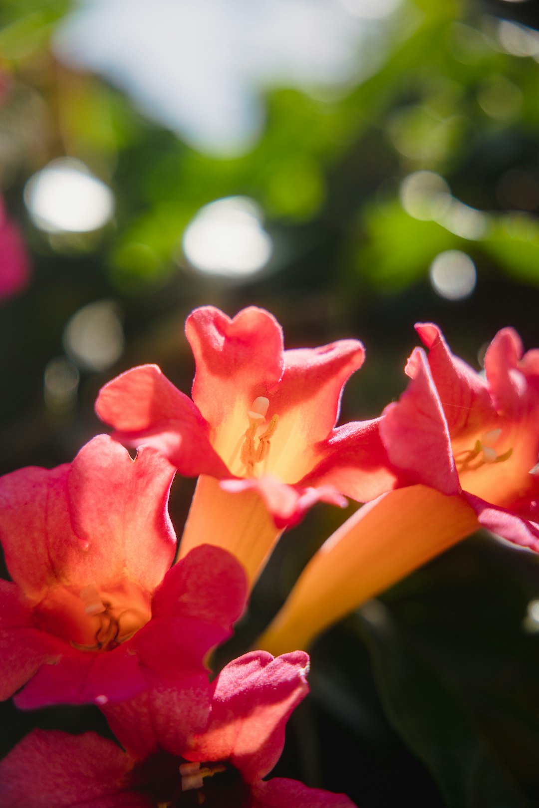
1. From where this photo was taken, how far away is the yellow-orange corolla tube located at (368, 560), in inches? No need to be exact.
Estimated at 8 in.
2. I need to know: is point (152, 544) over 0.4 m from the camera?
No
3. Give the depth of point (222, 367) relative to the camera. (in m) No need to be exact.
Point (222, 367) sits about 0.18 m away.
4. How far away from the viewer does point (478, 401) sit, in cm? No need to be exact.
It's 18 cm away.
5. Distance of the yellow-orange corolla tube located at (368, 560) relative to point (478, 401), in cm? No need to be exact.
The distance is about 4 cm.
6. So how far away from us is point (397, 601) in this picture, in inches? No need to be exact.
About 10 in.
